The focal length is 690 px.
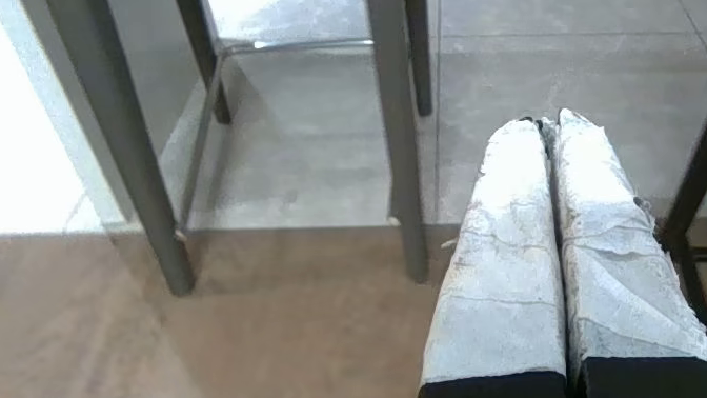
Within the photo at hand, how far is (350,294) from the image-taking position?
1.028 m

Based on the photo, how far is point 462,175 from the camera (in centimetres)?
119.0

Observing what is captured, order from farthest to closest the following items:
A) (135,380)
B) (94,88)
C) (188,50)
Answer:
(188,50) > (135,380) > (94,88)

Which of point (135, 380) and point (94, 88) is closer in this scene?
point (94, 88)

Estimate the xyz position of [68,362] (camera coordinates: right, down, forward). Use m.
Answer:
(-0.374, 0.220, 1.011)

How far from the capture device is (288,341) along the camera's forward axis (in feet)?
3.223

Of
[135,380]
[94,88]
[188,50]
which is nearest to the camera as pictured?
[94,88]

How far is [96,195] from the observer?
116.3 centimetres

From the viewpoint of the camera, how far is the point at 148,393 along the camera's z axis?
95.6cm

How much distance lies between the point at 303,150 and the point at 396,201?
391 mm

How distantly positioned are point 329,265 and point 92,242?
38.6 centimetres

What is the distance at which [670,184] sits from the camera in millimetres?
1099

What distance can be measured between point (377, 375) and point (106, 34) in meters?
0.523

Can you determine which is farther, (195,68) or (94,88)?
(195,68)

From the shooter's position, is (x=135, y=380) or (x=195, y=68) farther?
(x=195, y=68)

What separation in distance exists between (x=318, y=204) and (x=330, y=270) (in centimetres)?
14.4

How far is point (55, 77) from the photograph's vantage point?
3.319 feet

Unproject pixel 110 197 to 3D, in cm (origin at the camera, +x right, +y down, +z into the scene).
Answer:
(-37.1, -0.4, 116.2)

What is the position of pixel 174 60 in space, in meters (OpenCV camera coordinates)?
(-0.327, -0.261, 1.358)

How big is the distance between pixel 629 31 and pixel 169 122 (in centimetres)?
99.7

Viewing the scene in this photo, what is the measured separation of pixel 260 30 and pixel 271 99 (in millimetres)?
285

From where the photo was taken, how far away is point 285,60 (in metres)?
1.504

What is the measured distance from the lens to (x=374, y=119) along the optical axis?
132.5 centimetres
